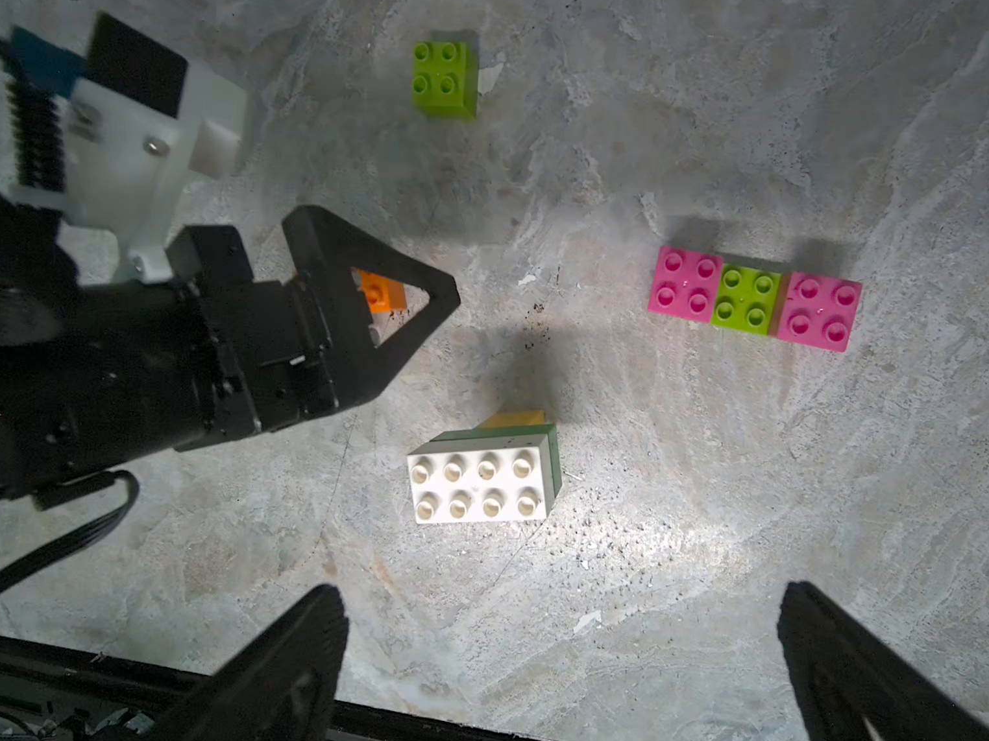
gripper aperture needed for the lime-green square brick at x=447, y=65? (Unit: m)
0.035
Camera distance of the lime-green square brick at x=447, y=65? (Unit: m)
0.242
